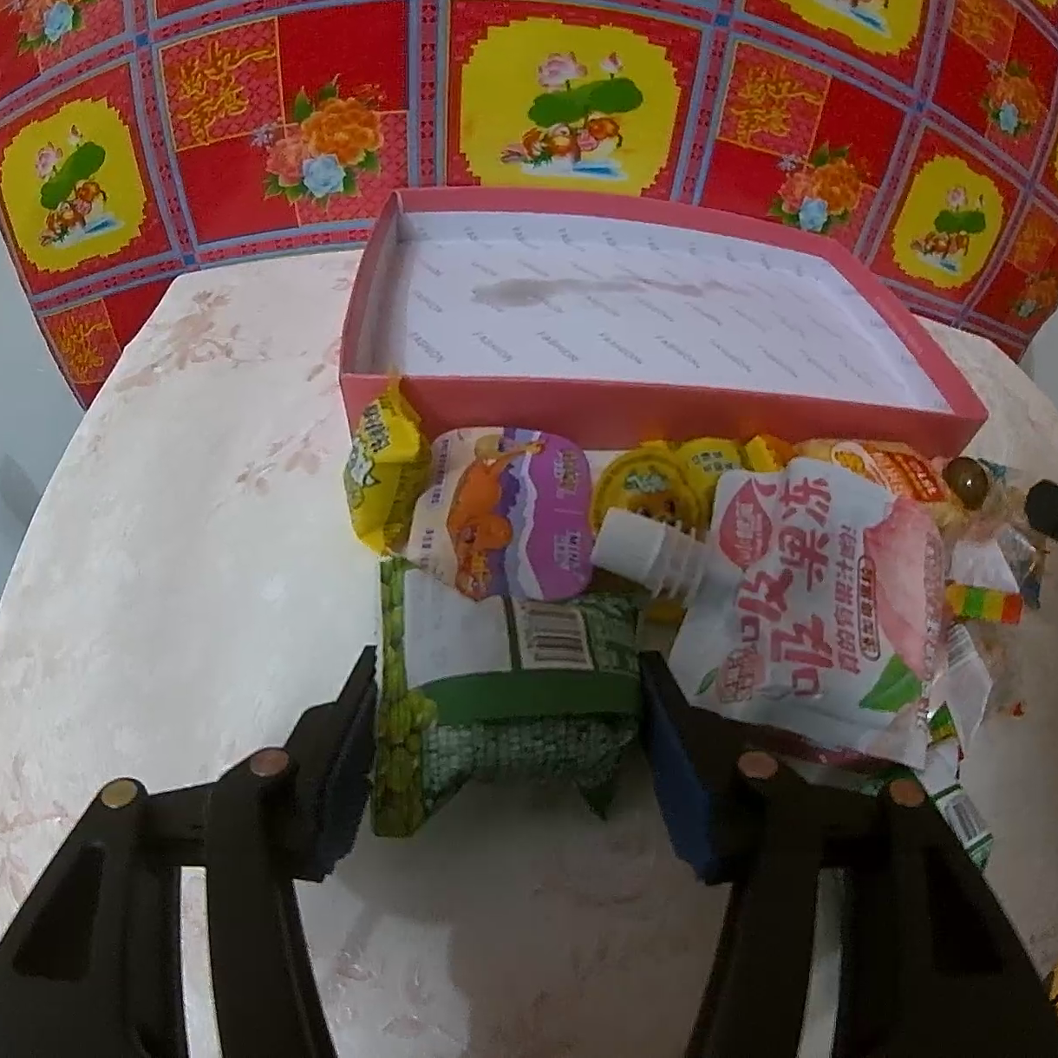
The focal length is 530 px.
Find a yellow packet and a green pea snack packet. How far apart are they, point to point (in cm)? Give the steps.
Yellow packet: pixel (383, 469), depth: about 12.6 cm
Green pea snack packet: pixel (505, 712), depth: about 8.8 cm
Offset in the image plane: about 5.4 cm
Depth offset = 12.6 - 8.8 = 3.8 cm
Straight-line distance = sqrt(offset in the image plane^2 + depth offset^2) = sqrt(5.4^2 + 3.8^2) = 6.6 cm
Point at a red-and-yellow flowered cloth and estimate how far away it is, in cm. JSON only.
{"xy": [574, 105], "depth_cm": 21.2}
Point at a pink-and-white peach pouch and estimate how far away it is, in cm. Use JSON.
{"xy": [817, 591], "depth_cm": 10.9}
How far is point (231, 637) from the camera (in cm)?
12.7
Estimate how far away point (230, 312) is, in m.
0.221
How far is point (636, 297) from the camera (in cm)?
24.1
